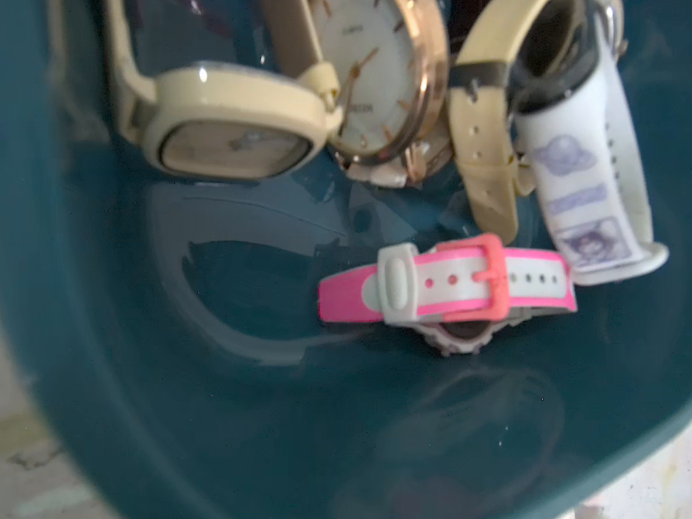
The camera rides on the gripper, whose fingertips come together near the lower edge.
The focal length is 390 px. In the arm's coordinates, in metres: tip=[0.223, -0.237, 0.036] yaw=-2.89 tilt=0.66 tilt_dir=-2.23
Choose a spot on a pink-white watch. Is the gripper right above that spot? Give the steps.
Pink-white watch: pixel (446, 284)
Where the gripper would land: (293, 469)
Offset right in the image ≈ 0.023 m
Offset up in the image ≈ 0.053 m
Image right, in the arm's axes = (cos(yaw), sin(yaw)) = (cos(-2.89), sin(-2.89)) = (-0.969, -0.249)
Image up, in the arm's axes = (-sin(yaw), cos(yaw)) = (0.249, -0.969)
Move = offset right × image right + offset up × image up = 0.023 × (-0.969, -0.249) + 0.053 × (0.249, -0.969) = (-0.009, -0.057) m
Target = tip + move = (0.223, -0.237) + (-0.009, -0.057) = (0.214, -0.294) m
Distance to move = √((-0.009)² + (-0.057)²) = 0.058 m
Lined up (within 0.02 m)? 0.058 ≥ 0.02, so no
